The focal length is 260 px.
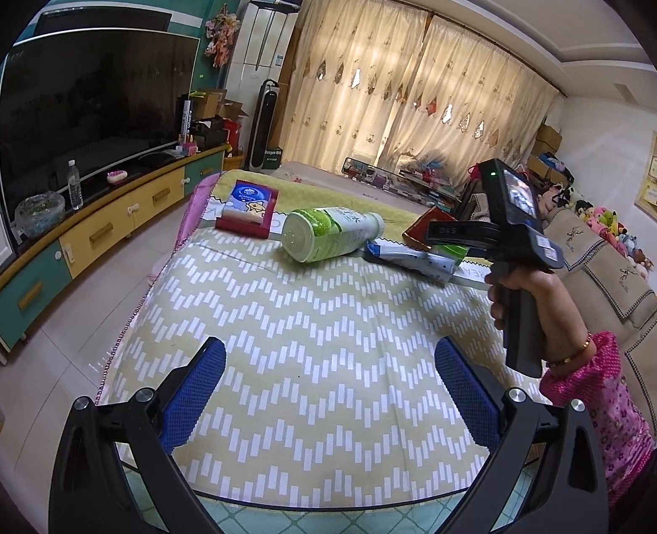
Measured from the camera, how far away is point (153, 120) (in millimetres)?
1229

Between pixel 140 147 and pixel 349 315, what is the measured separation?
5.917 feet

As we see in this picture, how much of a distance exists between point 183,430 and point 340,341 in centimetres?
16.9

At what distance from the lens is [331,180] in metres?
2.315

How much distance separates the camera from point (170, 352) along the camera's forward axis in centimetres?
16.3

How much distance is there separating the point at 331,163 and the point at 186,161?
5.641 feet

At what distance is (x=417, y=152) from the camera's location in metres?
2.627

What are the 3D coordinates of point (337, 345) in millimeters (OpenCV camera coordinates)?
(8, 68, 218)

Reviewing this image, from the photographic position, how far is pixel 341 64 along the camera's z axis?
6.955 feet

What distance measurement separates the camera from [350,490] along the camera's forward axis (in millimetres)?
122

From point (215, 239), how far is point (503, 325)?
1.091 ft

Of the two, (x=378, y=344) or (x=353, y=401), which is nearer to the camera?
(x=353, y=401)

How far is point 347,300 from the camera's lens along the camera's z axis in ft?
0.868

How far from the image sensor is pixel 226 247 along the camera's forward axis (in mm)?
275

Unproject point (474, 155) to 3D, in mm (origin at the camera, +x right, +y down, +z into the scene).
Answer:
(1671, -1280, 2421)

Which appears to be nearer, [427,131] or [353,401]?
[353,401]

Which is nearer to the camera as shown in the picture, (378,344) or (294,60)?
(378,344)

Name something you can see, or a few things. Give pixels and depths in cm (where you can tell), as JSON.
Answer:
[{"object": "zigzag tablecloth", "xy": [313, 354], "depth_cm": 20.5}, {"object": "TV cabinet", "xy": [90, 241]}, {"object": "red-and-blue box", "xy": [248, 208], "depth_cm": 30.4}, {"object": "green-and-white bottle", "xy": [330, 239], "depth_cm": 27.9}, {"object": "blue-and-white tube", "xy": [409, 258], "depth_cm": 32.9}]
